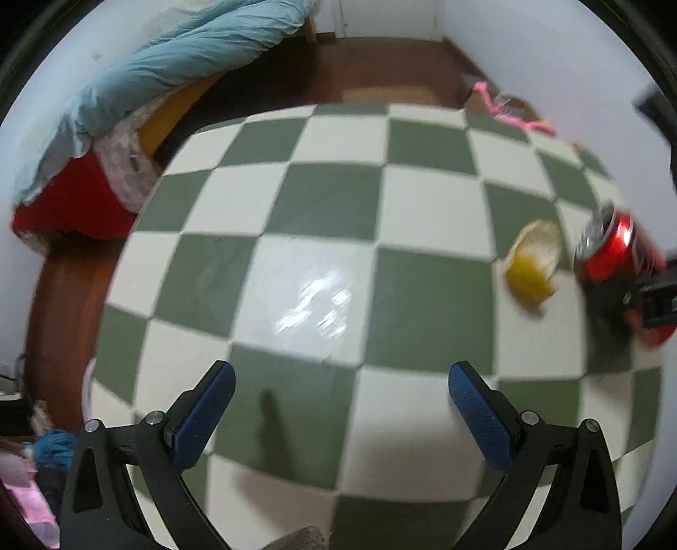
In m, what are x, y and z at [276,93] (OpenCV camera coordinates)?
(-0.341, -1.012, 1.047)

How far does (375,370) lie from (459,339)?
0.051 m

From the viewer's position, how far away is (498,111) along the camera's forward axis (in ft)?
2.052

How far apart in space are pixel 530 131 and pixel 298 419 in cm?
35.7

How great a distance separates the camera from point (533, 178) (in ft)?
0.566

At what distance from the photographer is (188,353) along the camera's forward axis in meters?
0.146

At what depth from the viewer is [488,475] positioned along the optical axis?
4.00 inches

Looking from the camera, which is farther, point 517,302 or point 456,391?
point 517,302

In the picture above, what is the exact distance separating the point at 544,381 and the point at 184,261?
264 mm

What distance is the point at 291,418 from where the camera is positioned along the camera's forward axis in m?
0.128

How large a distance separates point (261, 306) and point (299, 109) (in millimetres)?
218

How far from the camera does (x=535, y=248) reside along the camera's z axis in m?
0.130

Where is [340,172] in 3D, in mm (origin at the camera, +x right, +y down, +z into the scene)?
(-1, -88, 187)

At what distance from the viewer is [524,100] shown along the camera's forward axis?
2.077ft

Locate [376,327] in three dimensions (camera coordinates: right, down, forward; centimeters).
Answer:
(2.0, 2.2, 14.2)

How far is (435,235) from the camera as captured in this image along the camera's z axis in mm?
159

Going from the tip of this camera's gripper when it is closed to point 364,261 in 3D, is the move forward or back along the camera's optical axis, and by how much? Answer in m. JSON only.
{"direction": "forward", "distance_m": 0.027}

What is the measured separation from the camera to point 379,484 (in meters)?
0.109

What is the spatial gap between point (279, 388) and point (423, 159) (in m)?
0.196

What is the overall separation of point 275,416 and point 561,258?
0.737 ft

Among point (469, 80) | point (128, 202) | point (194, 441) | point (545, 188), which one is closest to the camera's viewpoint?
point (194, 441)

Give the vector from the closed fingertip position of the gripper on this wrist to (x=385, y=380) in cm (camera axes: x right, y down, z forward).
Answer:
(2.4, 1.5, 0.0)

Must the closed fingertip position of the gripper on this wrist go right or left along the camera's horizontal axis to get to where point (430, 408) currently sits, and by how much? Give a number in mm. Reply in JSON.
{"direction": "right", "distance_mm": 48}

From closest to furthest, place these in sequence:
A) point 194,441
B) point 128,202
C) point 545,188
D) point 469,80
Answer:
1. point 194,441
2. point 545,188
3. point 128,202
4. point 469,80

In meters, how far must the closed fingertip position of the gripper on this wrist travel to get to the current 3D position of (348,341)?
0.012

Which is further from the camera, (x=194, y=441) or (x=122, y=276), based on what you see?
(x=122, y=276)
